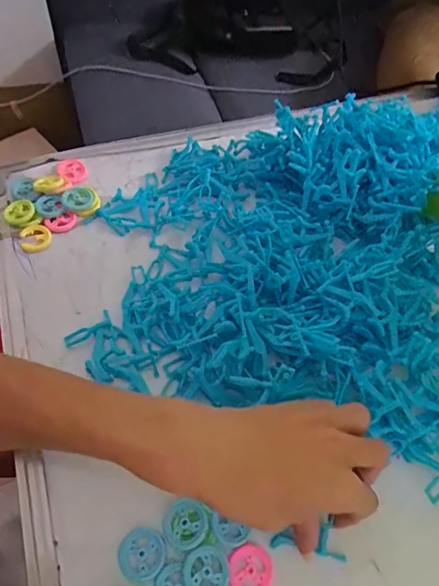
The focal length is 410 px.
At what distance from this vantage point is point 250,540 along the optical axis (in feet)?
0.905

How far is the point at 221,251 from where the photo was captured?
0.378 meters

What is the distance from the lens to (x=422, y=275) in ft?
1.283

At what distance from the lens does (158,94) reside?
3.026 feet

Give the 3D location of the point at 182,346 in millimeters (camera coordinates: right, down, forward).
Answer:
(-30, 43, 335)

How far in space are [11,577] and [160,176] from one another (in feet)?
1.349

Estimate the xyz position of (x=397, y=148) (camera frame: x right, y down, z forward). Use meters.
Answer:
(0.178, -0.144, 0.412)

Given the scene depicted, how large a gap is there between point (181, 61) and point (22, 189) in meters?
0.770

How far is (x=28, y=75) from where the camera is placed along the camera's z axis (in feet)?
3.523

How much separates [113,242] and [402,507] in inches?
13.00

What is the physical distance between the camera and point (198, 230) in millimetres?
406

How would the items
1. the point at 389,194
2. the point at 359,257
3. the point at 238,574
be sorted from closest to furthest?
the point at 238,574, the point at 359,257, the point at 389,194

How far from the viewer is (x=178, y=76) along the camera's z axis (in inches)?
37.69

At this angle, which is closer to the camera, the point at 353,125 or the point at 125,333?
the point at 125,333

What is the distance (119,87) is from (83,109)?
0.096m

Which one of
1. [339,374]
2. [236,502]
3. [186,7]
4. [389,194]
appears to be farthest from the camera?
[186,7]

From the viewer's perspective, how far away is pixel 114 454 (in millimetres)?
229

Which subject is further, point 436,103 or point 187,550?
point 436,103

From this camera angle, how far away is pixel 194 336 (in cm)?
33.6

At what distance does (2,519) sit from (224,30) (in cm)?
101.3

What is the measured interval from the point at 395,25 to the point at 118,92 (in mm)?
610

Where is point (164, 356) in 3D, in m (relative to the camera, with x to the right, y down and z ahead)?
(-0.046, 0.053, 0.343)

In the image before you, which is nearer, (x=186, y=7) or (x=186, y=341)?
(x=186, y=341)
